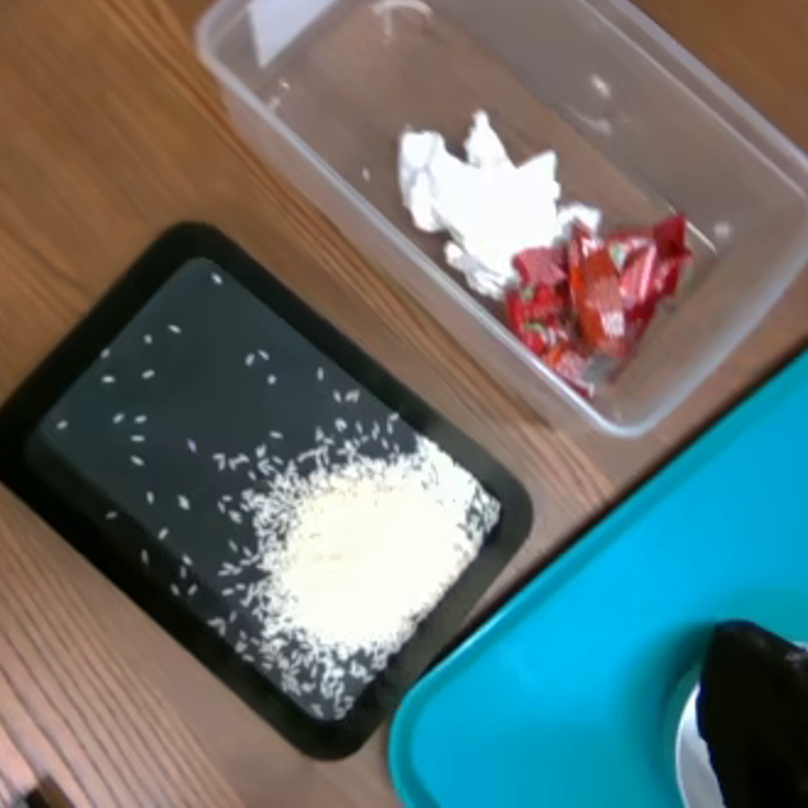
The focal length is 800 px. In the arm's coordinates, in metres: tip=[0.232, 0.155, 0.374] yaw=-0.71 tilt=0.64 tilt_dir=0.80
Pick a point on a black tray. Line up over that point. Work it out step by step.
Black tray: pixel (221, 358)
Going straight down, the gripper lands at: (293, 543)
Offset right in the picture ≈ -0.046 m
Offset up in the picture ≈ 0.111 m
Picture right, in the arm's axes = (cos(yaw), sin(yaw)) = (cos(-0.71), sin(-0.71)) = (0.758, -0.652)
Picture up, in the arm's axes = (-sin(yaw), cos(yaw)) = (0.652, 0.758)
Move = offset right * picture right + offset up * picture up = -0.046 * (0.758, -0.652) + 0.111 * (0.652, 0.758) = (0.038, 0.114) m
New position = tip + move = (0.232, 0.155) + (0.038, 0.114) = (0.270, 0.269) m
Length of the move = sqrt(0.038^2 + 0.114^2) = 0.120 m
Lined up already (within 0.02 m)? 0.120 >= 0.02, so no
